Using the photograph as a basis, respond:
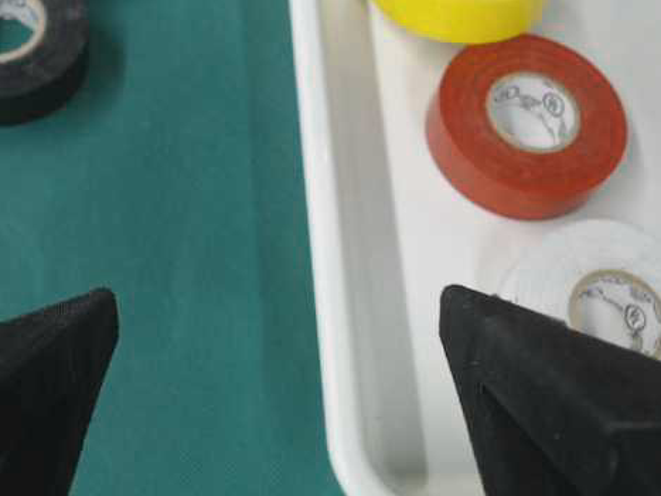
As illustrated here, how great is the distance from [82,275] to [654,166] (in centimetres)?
22.6

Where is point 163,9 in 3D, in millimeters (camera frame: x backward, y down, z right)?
(-360, -93, -65)

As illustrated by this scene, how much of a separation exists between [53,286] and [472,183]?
0.153m

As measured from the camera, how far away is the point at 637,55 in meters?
0.398

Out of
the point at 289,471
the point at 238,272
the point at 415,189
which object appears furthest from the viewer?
the point at 415,189

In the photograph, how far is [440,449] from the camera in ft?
0.990

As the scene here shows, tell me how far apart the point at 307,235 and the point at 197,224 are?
0.129ft

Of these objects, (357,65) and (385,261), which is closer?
(385,261)

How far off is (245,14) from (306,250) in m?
0.105

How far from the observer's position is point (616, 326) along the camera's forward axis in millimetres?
325

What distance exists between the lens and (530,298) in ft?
1.031

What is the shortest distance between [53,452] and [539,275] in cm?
22.3

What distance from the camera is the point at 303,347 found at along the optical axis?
1.012 ft

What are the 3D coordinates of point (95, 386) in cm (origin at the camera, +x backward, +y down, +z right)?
(-14.4, 2.2, -3.7)

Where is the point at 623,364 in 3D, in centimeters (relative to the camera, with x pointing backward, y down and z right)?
(-11.0, 1.4, 3.5)

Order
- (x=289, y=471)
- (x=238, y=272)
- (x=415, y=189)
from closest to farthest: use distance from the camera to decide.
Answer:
(x=289, y=471) < (x=238, y=272) < (x=415, y=189)

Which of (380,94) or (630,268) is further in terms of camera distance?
(380,94)

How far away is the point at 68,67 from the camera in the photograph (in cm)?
32.0

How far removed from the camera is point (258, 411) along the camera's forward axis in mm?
295

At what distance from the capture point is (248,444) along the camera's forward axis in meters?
0.290

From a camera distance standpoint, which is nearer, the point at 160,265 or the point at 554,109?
the point at 160,265

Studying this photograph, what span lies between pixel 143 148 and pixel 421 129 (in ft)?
0.348

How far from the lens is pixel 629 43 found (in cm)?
40.0
